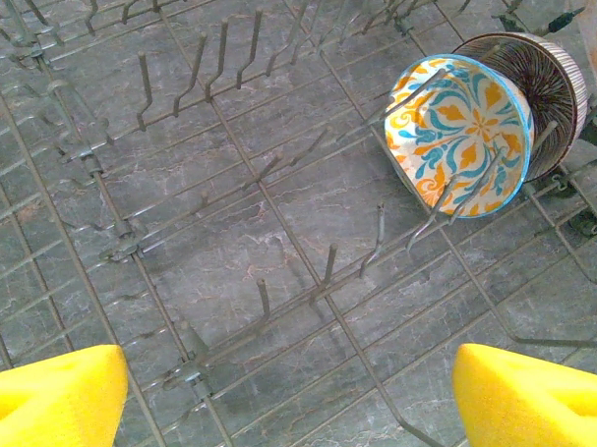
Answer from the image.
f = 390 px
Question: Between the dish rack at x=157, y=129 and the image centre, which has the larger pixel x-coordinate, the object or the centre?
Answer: the centre

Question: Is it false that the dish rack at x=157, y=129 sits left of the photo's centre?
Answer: no

